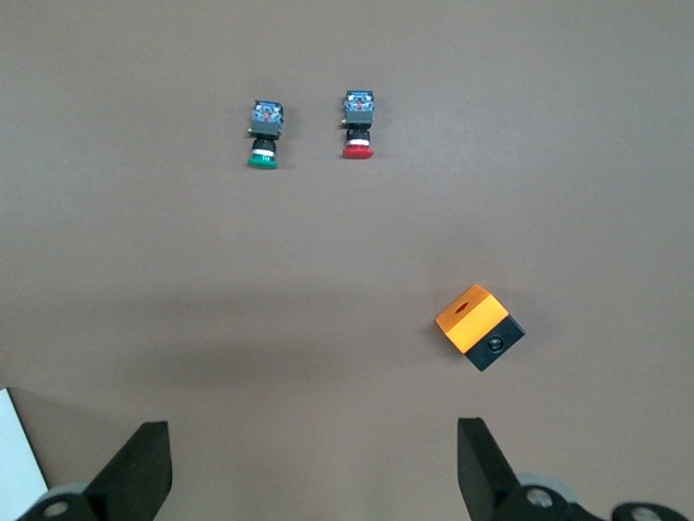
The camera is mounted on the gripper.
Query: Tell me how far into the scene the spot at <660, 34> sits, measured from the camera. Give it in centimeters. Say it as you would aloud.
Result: sixty centimetres
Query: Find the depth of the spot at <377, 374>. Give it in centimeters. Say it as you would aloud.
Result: sixty-six centimetres
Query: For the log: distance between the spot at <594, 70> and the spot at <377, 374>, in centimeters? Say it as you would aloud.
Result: forty-eight centimetres
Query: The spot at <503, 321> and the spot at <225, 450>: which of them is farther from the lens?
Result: the spot at <225, 450>
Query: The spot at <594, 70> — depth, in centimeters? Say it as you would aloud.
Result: sixty-one centimetres
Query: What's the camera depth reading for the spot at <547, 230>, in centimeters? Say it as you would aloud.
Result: sixty-four centimetres
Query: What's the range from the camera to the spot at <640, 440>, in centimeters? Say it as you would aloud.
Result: sixty-seven centimetres
